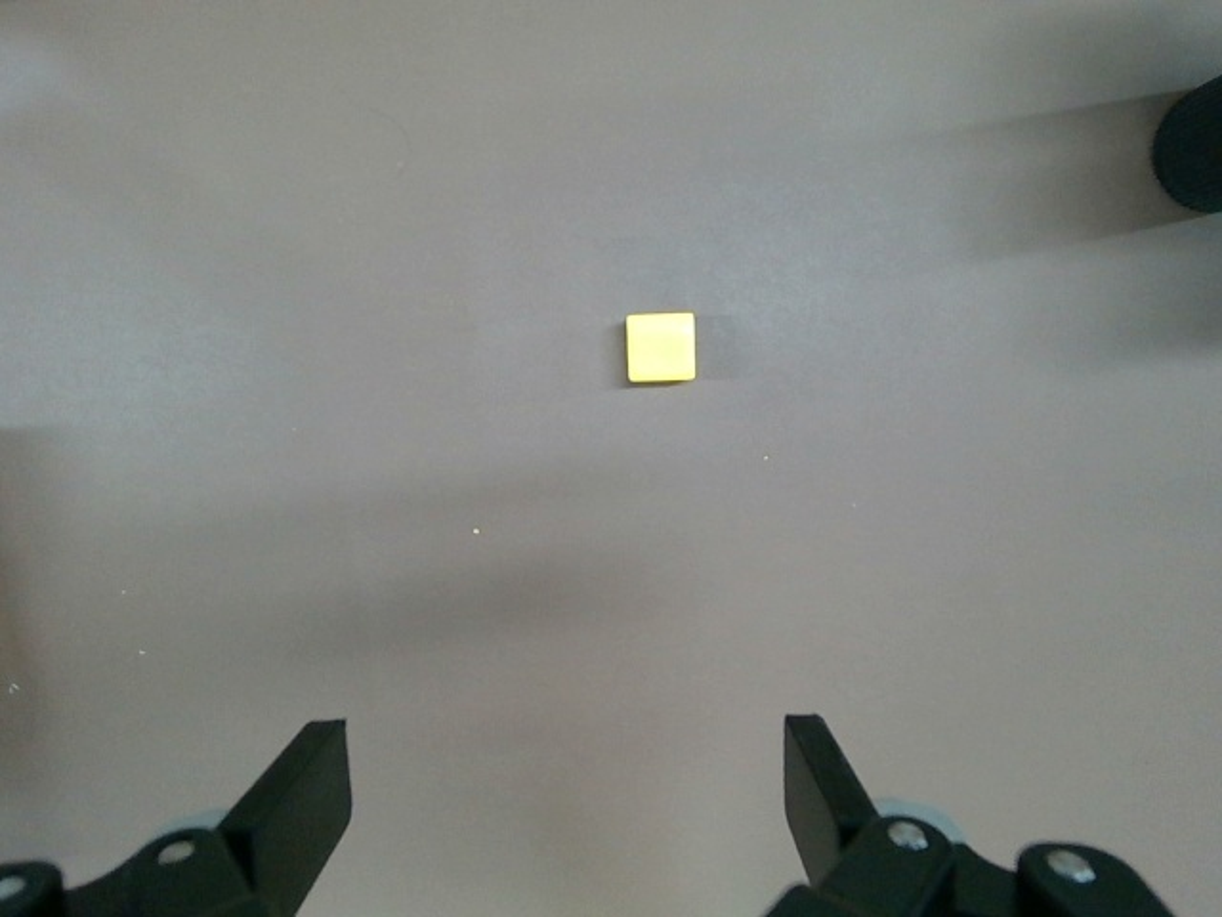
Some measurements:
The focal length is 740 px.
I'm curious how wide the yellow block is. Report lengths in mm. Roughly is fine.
50 mm
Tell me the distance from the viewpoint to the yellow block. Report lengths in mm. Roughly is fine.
551 mm
